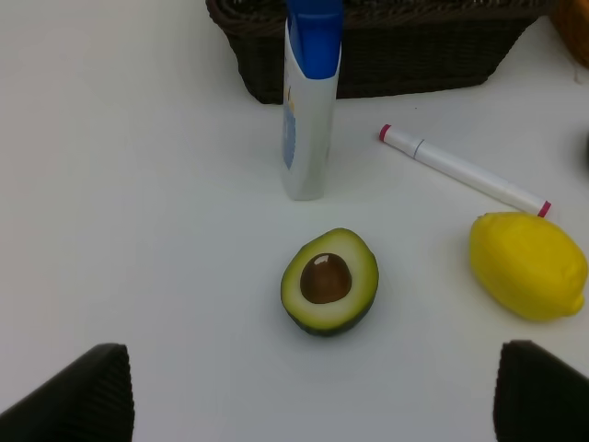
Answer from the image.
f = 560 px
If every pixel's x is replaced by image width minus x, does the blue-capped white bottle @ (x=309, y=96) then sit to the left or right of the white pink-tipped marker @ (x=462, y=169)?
Right.
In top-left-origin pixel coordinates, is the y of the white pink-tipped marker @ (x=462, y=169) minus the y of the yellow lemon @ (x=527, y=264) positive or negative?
Negative.
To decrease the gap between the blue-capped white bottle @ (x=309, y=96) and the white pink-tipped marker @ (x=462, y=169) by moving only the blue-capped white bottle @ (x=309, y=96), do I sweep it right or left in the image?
Right.
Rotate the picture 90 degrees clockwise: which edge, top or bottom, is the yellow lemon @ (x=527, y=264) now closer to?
Bottom.
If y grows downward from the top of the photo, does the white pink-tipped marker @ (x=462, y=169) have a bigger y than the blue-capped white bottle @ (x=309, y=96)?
Yes.
